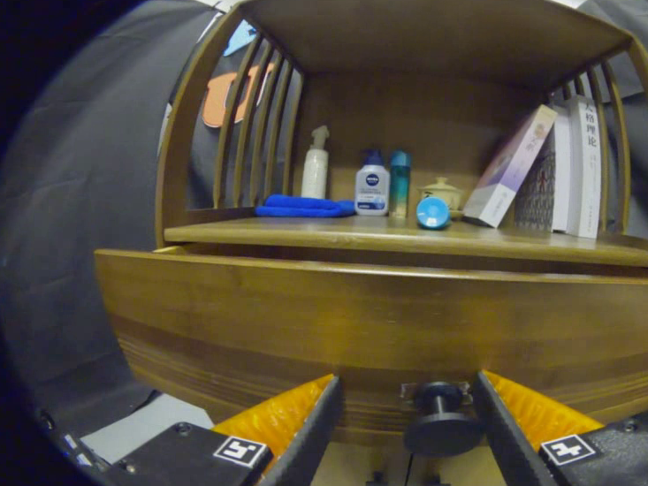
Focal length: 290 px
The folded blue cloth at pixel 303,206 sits 0.428 metres from the camera.
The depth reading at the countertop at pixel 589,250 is 0.151 metres.
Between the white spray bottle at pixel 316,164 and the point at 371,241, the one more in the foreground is the point at 371,241.
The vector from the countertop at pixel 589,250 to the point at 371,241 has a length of 0.178 metres.
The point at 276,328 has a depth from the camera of 0.145 metres.
